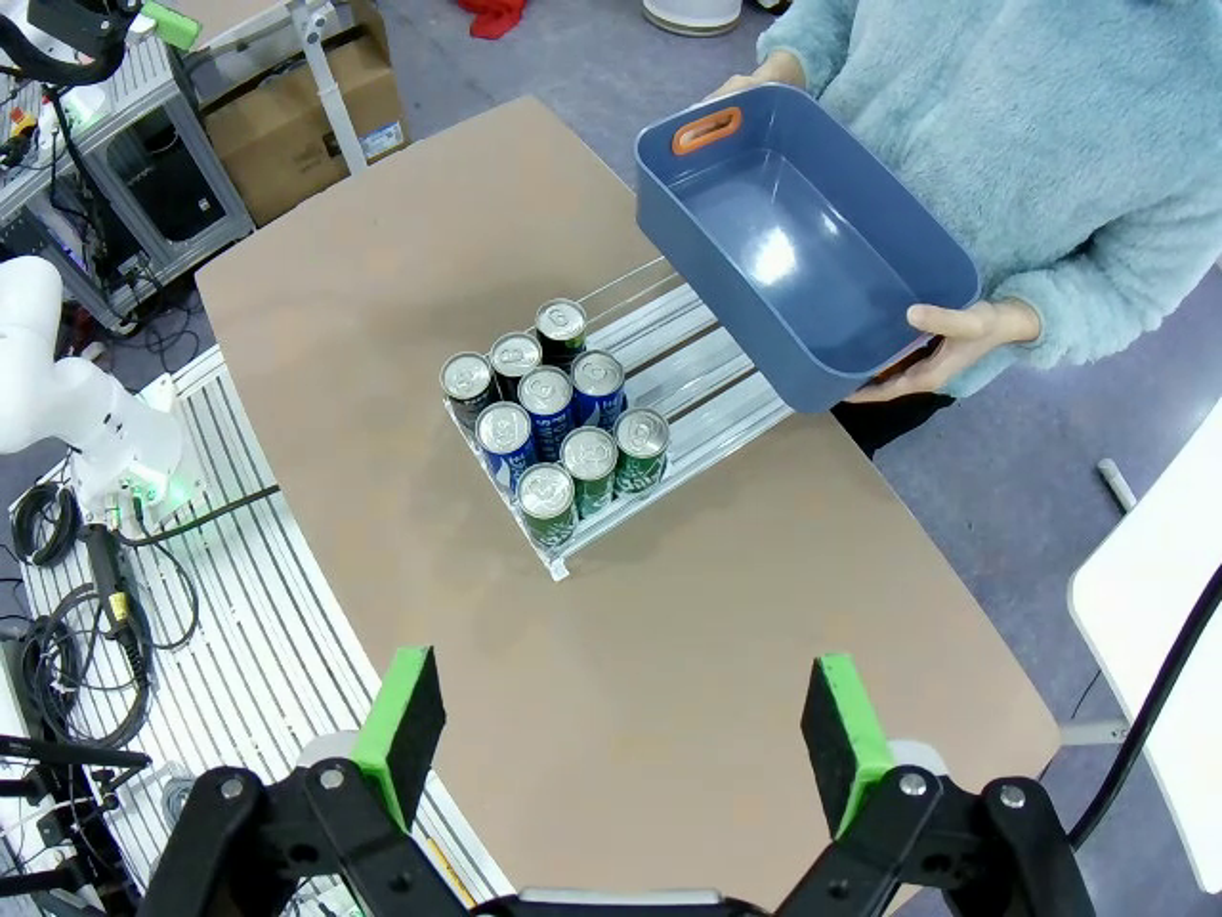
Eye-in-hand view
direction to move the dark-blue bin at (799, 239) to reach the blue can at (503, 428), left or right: left
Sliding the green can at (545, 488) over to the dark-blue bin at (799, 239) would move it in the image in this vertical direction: up.
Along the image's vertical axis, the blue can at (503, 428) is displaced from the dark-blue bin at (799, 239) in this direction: down.
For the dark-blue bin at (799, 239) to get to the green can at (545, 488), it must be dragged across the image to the left.
